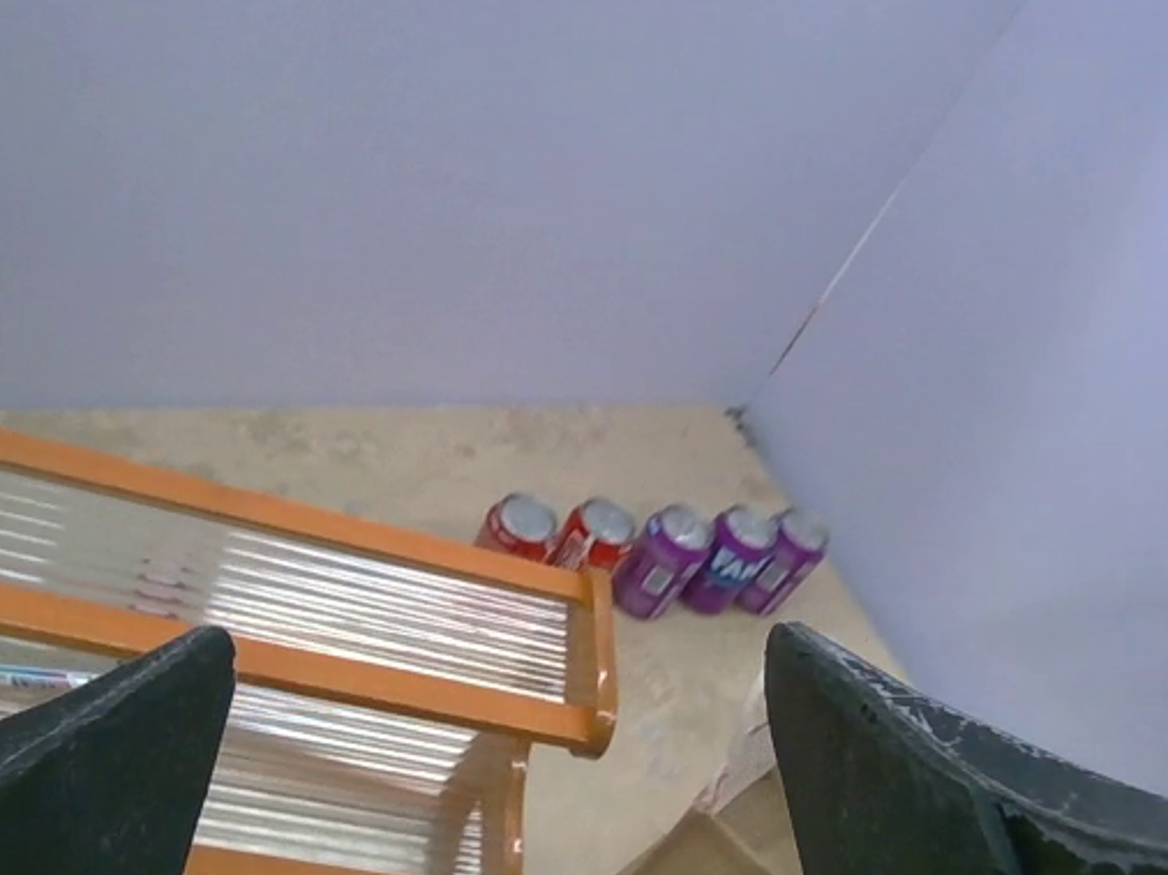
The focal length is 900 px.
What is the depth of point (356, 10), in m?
0.660
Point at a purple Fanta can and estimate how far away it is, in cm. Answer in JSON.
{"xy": [799, 529], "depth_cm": 89.4}
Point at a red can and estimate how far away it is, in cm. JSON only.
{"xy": [599, 532], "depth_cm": 78.6}
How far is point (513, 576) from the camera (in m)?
0.475
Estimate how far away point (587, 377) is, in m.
1.067
